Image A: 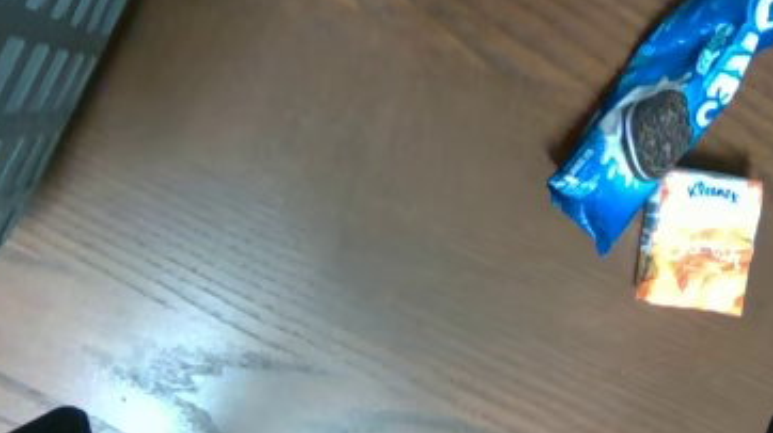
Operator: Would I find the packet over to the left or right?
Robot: right
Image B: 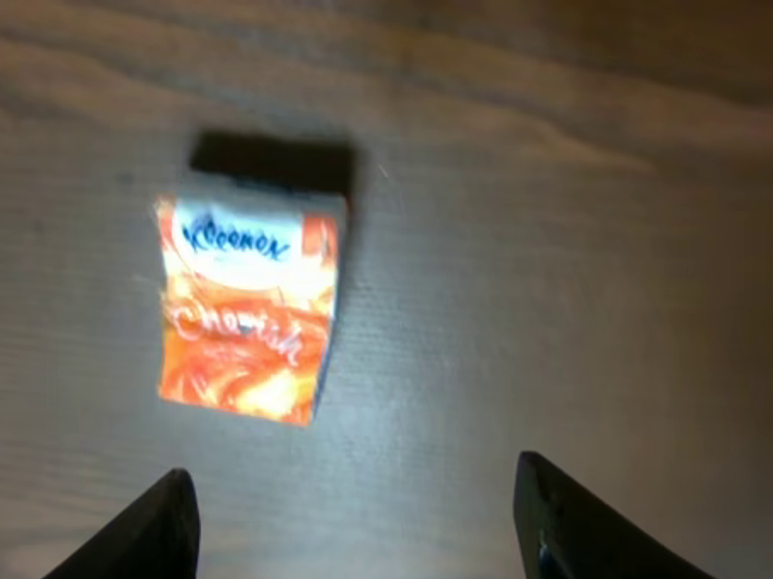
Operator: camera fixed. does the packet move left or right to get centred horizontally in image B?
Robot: right
